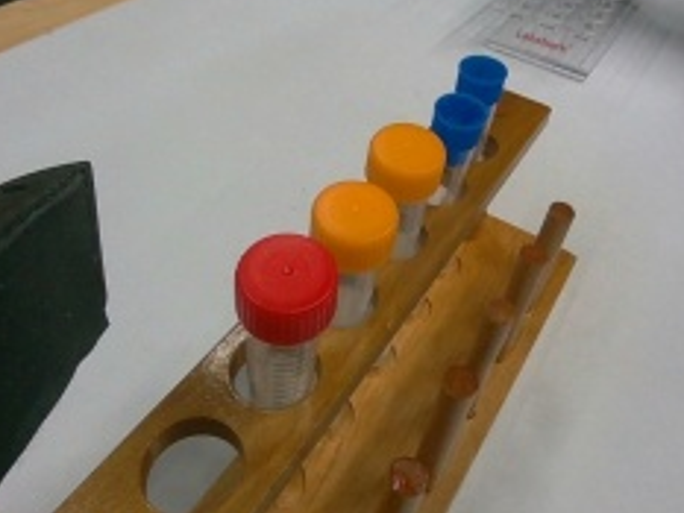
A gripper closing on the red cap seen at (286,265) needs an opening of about 0.8 inches.
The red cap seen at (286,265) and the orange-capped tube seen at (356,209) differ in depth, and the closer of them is the red cap.
